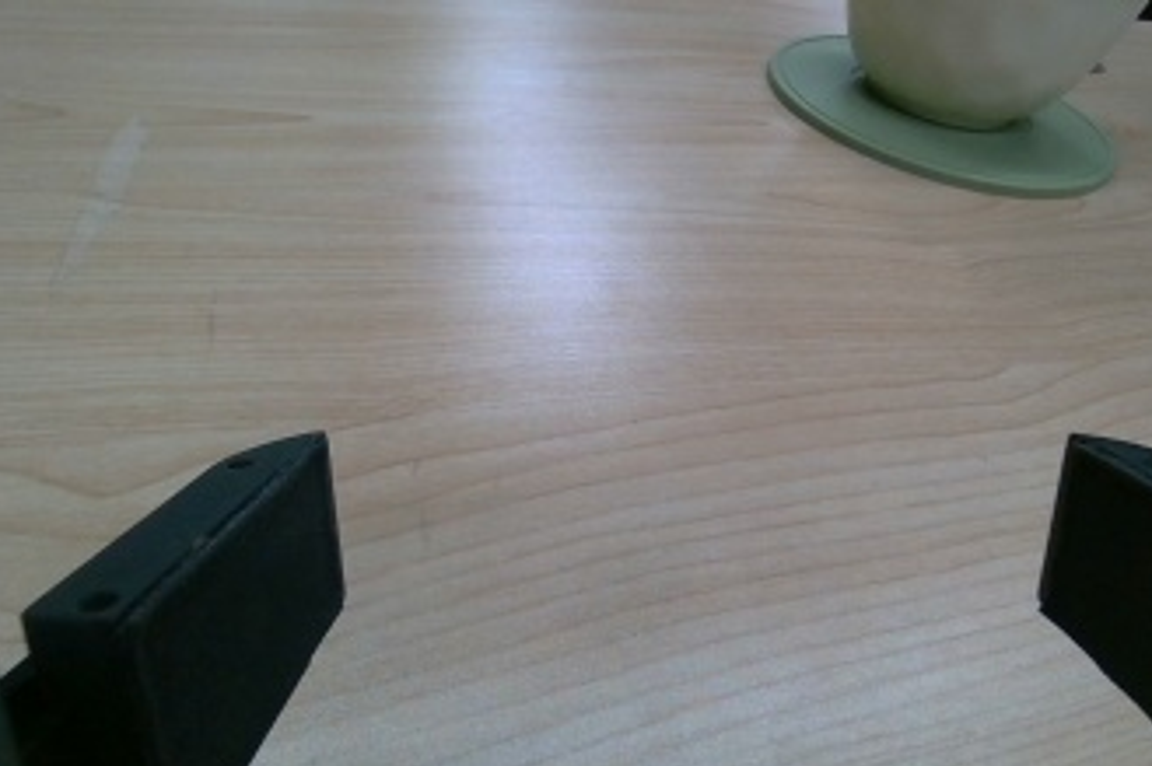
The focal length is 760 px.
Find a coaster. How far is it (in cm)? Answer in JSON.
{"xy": [1041, 159], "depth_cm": 31.7}
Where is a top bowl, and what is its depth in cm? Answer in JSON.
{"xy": [971, 61], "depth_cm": 29.2}
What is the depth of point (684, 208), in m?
0.25
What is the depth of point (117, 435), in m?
0.15
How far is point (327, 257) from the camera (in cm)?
20.4
